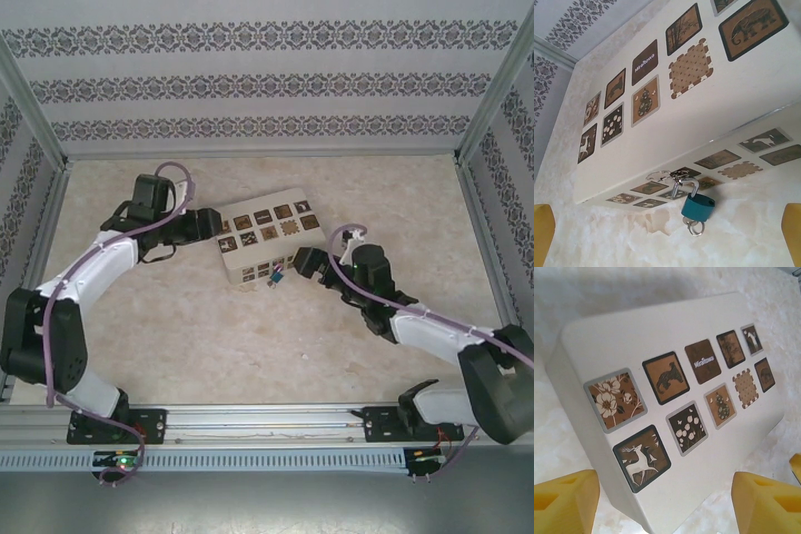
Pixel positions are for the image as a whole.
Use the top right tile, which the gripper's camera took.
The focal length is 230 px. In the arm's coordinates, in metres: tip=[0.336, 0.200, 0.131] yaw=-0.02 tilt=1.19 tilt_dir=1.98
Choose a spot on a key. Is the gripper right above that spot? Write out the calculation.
Key: at (693, 225)
Spot straight below the gripper: (720, 225)
Gap right in the picture ≈ -0.084 m
Gap up in the picture ≈ 0.019 m
Picture right, in the arm's axes = (cos(yaw), sin(yaw)) = (cos(-0.02), sin(-0.02)) = (1.000, -0.020)
Picture up, in the arm's axes = (-sin(yaw), cos(yaw)) = (0.020, 1.000)
Move = gap right × picture right + gap up × picture up = -0.084 × (1.000, -0.020) + 0.019 × (0.020, 1.000) = (-0.084, 0.021) m
Goal = tip + move = (0.336, 0.200) + (-0.084, 0.021) = (0.252, 0.221) m
Distance to move = √((-0.084)² + 0.021²) = 0.087 m
Lined up (within 0.02 m)? 0.087 ≥ 0.02, so no
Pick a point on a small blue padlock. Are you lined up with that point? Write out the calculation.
Small blue padlock: at (698, 208)
Spot straight below the gripper: (720, 225)
Gap right in the picture ≈ -0.060 m
Gap up in the picture ≈ 0.028 m
Picture right, in the arm's axes = (cos(yaw), sin(yaw)) = (cos(-0.02), sin(-0.02)) = (1.000, -0.020)
Picture up, in the arm's axes = (-sin(yaw), cos(yaw)) = (0.020, 1.000)
Move = gap right × picture right + gap up × picture up = -0.060 × (1.000, -0.020) + 0.028 × (0.020, 1.000) = (-0.059, 0.029) m
Goal = tip + move = (0.336, 0.200) + (-0.059, 0.029) = (0.277, 0.229) m
Distance to move = √((-0.059)² + 0.029²) = 0.066 m
Lined up (within 0.02 m)? 0.066 ≥ 0.02, so no
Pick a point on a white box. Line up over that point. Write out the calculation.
White box: at (714, 102)
Spot straight below the gripper: (720, 225)
Gap right in the picture ≈ 0.009 m (measured in the arm's xy plane; from this camera angle, the point appears left of the landing spot)
Gap up in the picture ≈ 0.071 m
Picture right, in the arm's axes = (cos(yaw), sin(yaw)) = (cos(-0.02), sin(-0.02)) = (1.000, -0.020)
Picture up, in the arm's axes = (-sin(yaw), cos(yaw)) = (0.020, 1.000)
Move = gap right × picture right + gap up × picture up = 0.009 × (1.000, -0.020) + 0.071 × (0.020, 1.000) = (0.010, 0.071) m
Goal = tip + move = (0.336, 0.200) + (0.010, 0.071) = (0.346, 0.271) m
Distance to move = √(0.010² + 0.071²) = 0.072 m
Lined up before the move (within 0.02 m)? 0.072 ≥ 0.02, so no
